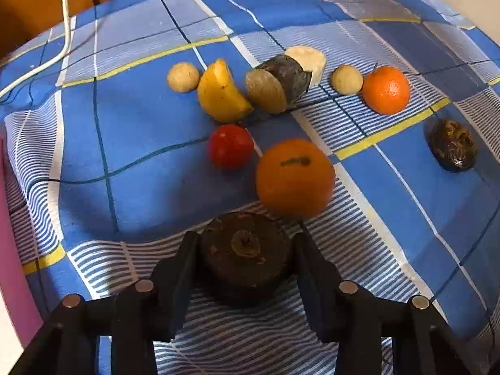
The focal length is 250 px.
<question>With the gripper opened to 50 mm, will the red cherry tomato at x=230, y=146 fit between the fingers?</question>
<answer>yes</answer>
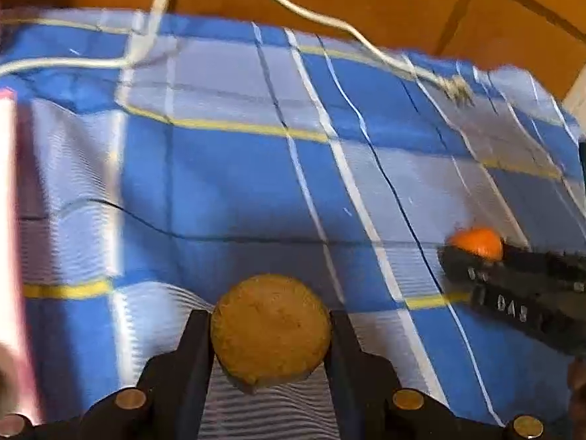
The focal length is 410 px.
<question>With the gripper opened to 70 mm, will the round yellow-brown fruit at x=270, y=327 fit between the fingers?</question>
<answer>yes</answer>
